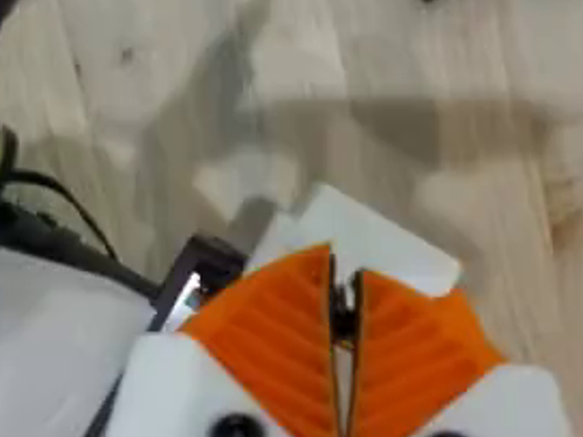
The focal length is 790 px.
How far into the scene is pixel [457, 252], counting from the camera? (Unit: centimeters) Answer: 41.8 centimeters
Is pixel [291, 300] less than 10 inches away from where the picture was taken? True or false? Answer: true
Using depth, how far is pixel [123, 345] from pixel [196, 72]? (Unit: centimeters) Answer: 21.6 centimeters
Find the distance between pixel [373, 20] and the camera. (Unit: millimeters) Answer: 408 millimeters
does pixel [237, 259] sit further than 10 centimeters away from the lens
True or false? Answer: true
